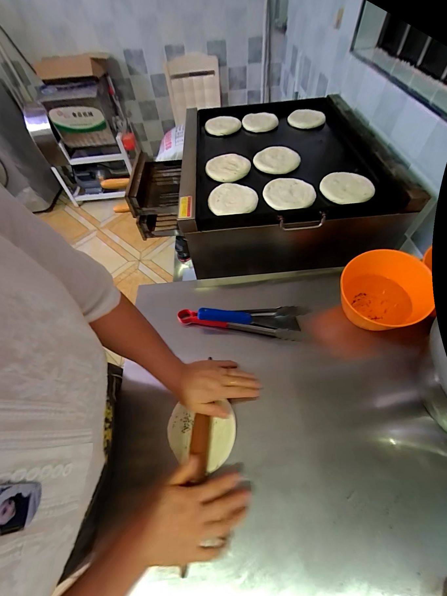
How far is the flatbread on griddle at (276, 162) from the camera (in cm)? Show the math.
Endpoints: (252, 160), (300, 160)
Actual size ≈ 14.4 cm
Size in the image = 300 - 252 = 48 px
Focal length ≈ 240 px
Distance = focal length × actual size / size in the image = 240 × 14.4 / 48 = 72.0 cm
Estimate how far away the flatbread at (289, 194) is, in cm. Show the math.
Endpoints: (262, 194), (316, 194)
Actual size ≈ 14.1 cm
Size in the image = 316 - 262 = 54 px
Distance = focal length × actual size / size in the image = 240 × 14.1 / 54 = 62.7 cm
